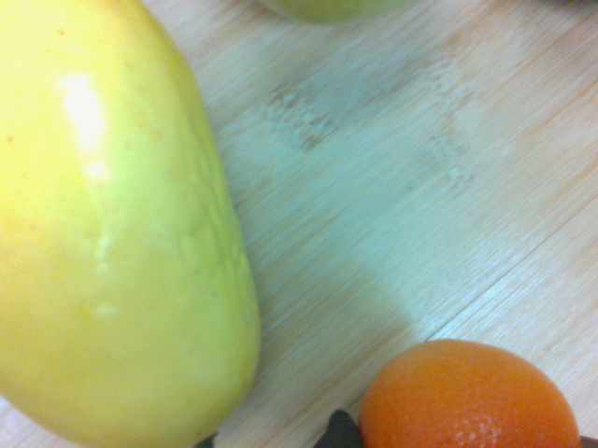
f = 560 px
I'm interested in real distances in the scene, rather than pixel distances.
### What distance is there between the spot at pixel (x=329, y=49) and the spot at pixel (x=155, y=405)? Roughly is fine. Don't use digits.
Nine centimetres.

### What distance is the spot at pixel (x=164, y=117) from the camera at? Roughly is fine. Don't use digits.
Ten centimetres.

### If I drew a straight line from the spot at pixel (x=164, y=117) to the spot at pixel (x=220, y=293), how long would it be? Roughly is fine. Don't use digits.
Three centimetres.

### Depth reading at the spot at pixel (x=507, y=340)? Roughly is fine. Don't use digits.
Sixteen centimetres.

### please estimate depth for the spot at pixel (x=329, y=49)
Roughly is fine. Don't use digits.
Fifteen centimetres.

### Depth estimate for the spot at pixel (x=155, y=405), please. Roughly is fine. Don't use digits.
Ten centimetres.

